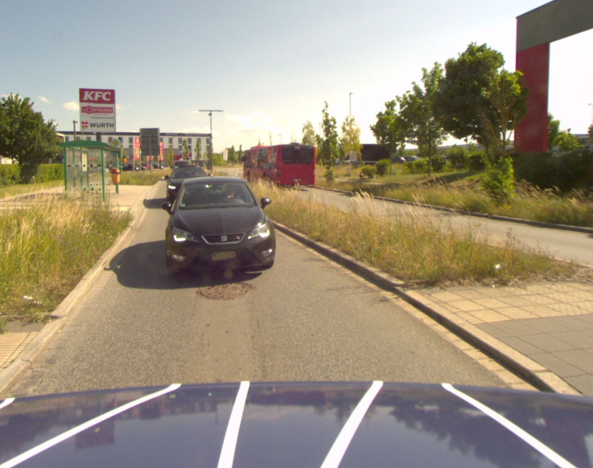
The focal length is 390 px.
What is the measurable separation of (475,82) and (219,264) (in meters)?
21.4

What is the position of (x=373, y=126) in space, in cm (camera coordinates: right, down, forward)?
(627, -920, 3362)

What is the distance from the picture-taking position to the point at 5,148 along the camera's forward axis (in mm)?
25084

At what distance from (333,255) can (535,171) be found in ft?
52.4

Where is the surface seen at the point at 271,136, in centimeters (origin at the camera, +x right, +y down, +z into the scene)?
(-318, -1148, 4478)

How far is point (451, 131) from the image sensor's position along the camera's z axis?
26309mm

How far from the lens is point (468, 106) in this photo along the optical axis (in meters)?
22.9

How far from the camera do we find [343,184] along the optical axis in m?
27.1

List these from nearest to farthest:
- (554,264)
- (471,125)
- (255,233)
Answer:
(255,233)
(554,264)
(471,125)

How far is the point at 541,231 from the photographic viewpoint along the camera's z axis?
11.6 metres

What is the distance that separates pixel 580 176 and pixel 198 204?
58.7 ft

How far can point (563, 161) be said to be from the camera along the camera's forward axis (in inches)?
733

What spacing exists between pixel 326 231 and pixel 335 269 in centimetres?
152

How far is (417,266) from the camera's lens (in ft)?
16.0

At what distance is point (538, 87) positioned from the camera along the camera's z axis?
29.0 meters

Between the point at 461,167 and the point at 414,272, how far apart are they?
103ft

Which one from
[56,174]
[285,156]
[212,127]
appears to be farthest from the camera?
[212,127]

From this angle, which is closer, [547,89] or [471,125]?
[471,125]

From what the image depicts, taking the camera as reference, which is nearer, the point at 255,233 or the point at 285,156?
the point at 255,233

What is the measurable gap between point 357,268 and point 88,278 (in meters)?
4.14

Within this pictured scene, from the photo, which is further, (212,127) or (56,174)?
(212,127)

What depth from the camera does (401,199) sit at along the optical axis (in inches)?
735

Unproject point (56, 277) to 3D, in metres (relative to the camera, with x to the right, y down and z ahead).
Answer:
(-3.44, 0.62, 5.29)
